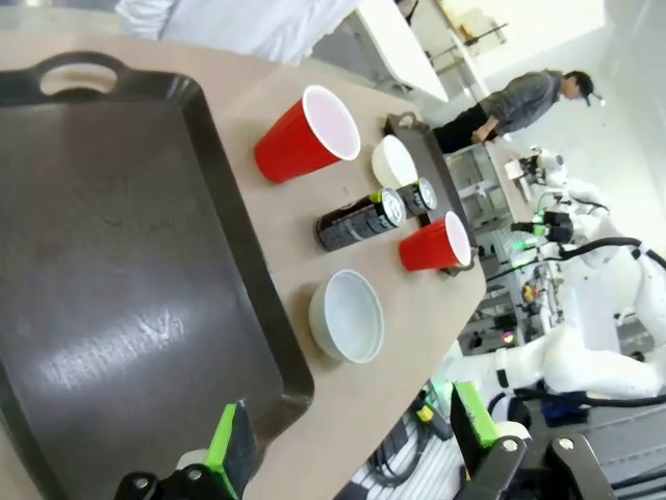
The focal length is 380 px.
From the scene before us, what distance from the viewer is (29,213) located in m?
0.241

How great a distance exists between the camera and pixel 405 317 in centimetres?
62.0

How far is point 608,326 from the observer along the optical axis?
4.814ft

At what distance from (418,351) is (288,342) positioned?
306 millimetres

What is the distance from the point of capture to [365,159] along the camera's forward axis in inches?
26.38

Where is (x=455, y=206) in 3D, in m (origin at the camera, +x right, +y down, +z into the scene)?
(0.321, -0.127, 0.890)

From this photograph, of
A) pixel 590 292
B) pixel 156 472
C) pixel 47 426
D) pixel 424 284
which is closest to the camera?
pixel 47 426

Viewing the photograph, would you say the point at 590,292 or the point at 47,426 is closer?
the point at 47,426

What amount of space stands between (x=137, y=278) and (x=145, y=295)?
0.016m

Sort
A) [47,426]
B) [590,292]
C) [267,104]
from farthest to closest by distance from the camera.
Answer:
1. [590,292]
2. [267,104]
3. [47,426]

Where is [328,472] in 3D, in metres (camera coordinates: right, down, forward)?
(0.004, 0.261, 0.412)

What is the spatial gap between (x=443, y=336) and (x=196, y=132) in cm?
56.9

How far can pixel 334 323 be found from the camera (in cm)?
48.4

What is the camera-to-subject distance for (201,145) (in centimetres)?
39.8

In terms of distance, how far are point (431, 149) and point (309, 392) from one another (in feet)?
2.292

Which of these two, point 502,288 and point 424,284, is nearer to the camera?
point 424,284

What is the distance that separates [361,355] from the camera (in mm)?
491

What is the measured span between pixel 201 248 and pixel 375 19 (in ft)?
2.801

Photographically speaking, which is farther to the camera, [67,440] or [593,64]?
[593,64]

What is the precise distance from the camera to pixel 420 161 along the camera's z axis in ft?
2.684

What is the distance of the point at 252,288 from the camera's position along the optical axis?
40.1 cm

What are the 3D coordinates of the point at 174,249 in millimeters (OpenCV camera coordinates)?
(-148, -8, 350)

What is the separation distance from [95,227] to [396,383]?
465mm
